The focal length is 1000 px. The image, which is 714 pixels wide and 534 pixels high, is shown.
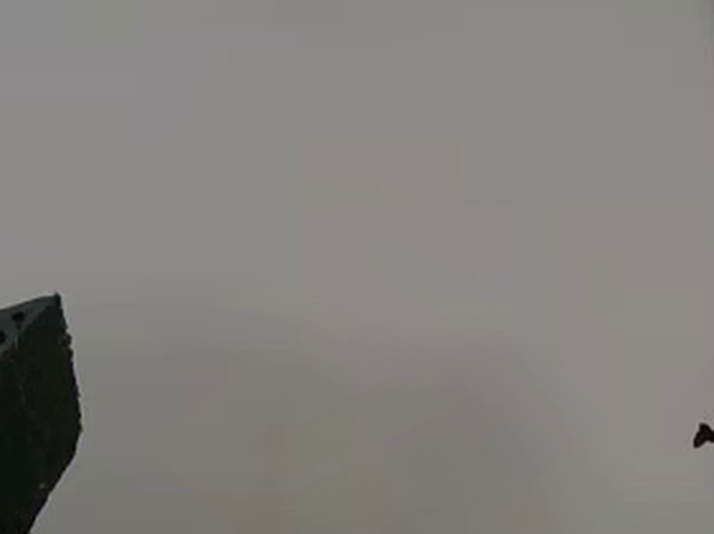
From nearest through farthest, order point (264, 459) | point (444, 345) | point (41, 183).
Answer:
point (264, 459) → point (444, 345) → point (41, 183)

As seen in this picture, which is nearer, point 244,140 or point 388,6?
point 244,140

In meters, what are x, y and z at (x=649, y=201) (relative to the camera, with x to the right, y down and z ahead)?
(0.108, -0.024, 0.361)

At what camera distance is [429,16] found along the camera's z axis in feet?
1.453

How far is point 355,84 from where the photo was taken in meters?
0.416

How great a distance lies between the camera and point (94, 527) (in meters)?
0.297

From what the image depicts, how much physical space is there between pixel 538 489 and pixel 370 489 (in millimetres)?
50

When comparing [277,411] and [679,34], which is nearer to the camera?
[277,411]

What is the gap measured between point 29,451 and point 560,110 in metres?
0.319

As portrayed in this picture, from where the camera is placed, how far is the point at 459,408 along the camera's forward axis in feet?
1.018

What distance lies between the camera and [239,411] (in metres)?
0.318

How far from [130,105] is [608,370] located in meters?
0.225

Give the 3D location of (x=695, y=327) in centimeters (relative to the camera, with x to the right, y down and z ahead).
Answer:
(11.3, 2.0, 32.2)

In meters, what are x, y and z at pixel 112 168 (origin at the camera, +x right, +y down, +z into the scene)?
(-0.092, -0.037, 0.396)

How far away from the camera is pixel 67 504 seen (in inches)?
11.91

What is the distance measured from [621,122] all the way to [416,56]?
0.092 meters

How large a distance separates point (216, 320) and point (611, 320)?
0.133m

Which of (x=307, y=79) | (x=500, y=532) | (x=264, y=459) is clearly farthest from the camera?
(x=307, y=79)

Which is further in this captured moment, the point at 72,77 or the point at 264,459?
the point at 72,77

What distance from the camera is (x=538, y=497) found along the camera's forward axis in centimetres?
28.8

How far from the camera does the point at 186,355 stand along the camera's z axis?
33.4 cm

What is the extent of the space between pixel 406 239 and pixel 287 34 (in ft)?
0.433

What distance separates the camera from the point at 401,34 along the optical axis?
1.432 ft
